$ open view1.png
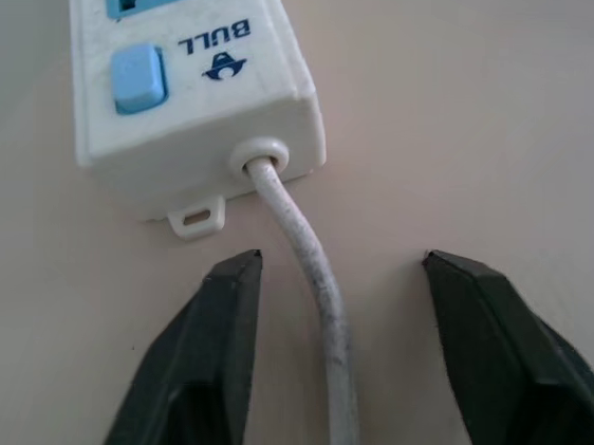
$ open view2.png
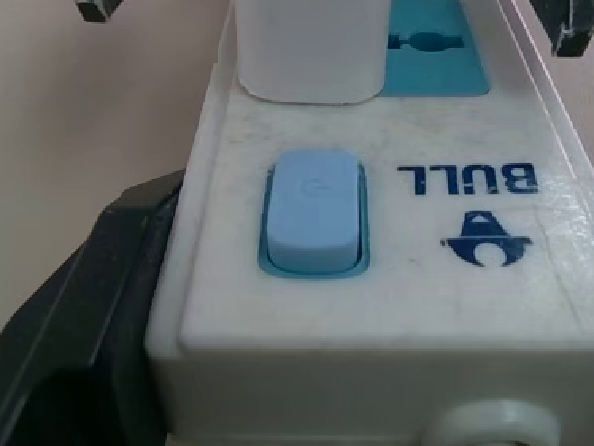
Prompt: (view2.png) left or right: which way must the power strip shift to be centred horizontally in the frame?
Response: left

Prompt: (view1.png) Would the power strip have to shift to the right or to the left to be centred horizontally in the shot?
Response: right

